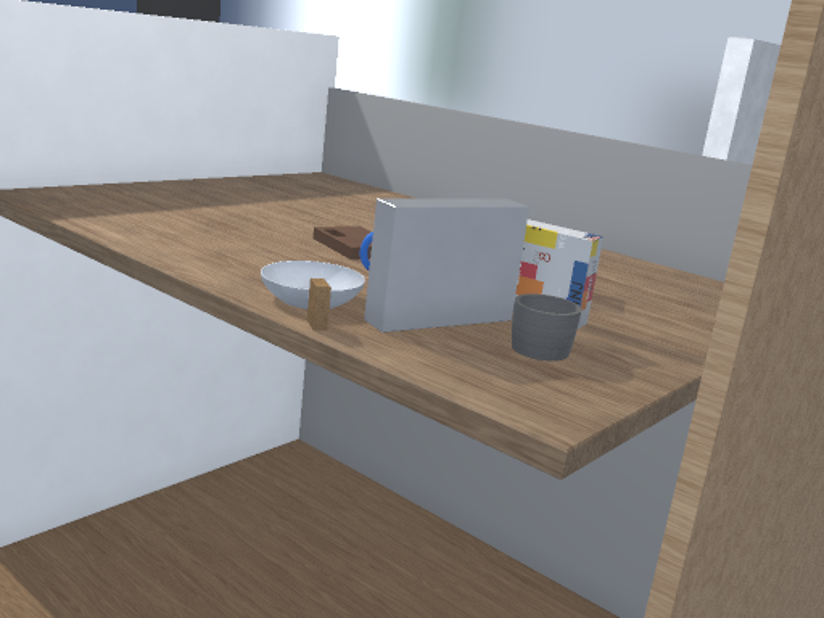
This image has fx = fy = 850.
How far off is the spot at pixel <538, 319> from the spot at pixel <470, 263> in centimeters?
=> approx. 12.0 cm
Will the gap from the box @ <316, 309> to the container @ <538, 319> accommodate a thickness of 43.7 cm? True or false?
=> false
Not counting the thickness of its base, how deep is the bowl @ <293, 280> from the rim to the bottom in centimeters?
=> approx. 2.9 cm
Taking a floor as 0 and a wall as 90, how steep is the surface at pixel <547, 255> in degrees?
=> approx. 90 deg
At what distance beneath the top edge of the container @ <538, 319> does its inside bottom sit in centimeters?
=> approx. 5.3 cm
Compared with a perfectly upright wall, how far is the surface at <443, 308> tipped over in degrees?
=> approx. 0 deg
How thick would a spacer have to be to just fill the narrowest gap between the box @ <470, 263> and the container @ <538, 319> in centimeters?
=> approx. 5.7 cm
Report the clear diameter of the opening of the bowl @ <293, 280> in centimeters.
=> approx. 12.4 cm
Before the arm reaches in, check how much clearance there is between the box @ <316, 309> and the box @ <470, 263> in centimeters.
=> approx. 5.3 cm
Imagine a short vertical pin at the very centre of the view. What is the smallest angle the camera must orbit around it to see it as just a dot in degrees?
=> approx. 72 deg
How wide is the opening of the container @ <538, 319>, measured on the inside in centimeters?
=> approx. 6.5 cm
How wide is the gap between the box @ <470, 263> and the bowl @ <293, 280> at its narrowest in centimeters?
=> approx. 2.5 cm
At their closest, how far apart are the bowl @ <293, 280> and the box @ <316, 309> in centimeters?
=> approx. 1.4 cm
